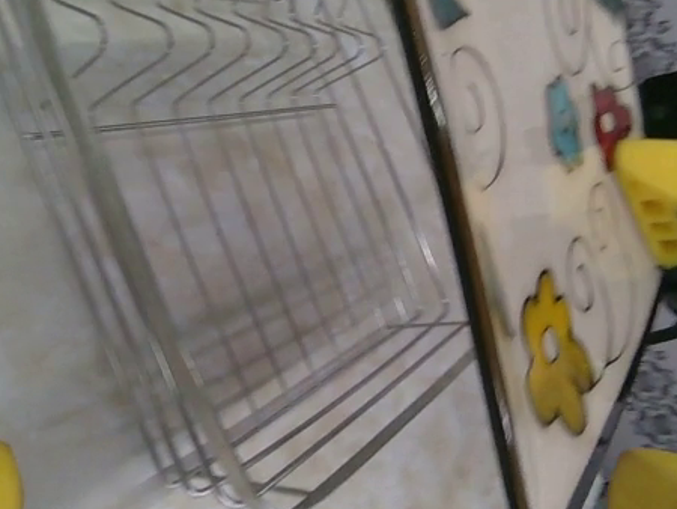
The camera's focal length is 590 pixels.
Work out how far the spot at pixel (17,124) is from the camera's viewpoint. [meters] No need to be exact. The range from the camera to the spot at pixel (17,124) is 0.32 meters.
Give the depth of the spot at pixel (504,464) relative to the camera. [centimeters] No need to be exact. Looking through the camera, the spot at pixel (504,464) is about 14 centimeters away.
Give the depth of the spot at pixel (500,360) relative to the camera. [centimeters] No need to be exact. The depth of the spot at pixel (500,360) is 13 centimeters.
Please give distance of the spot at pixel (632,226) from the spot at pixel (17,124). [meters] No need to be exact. The direct distance between the spot at pixel (632,226) and the spot at pixel (17,124) works out to 0.32 meters.
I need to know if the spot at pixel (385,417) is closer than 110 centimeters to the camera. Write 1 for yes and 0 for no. 1
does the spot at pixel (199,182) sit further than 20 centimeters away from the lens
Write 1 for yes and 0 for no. 1
